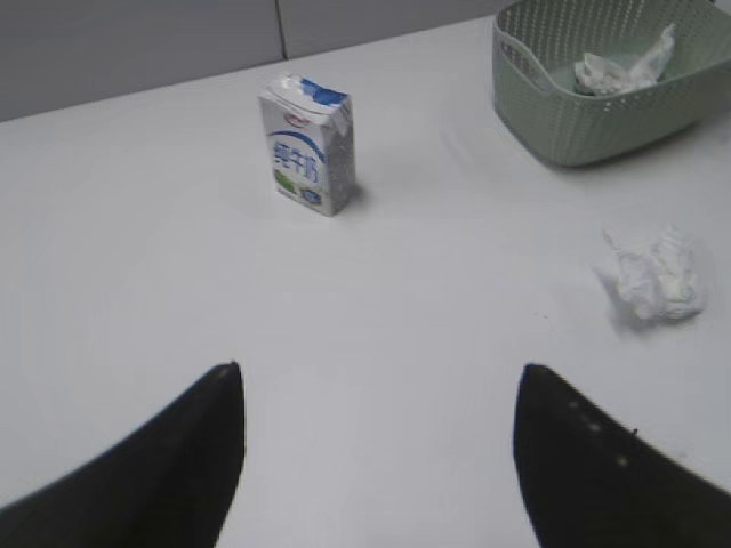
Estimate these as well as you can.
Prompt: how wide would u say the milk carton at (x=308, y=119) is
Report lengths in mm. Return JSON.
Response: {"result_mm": 68}

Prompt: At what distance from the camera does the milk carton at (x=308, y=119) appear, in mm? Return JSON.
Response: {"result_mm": 405}

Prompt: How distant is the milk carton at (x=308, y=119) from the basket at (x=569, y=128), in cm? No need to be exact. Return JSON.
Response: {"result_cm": 21}

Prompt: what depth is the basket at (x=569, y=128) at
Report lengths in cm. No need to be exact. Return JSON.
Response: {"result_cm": 45}

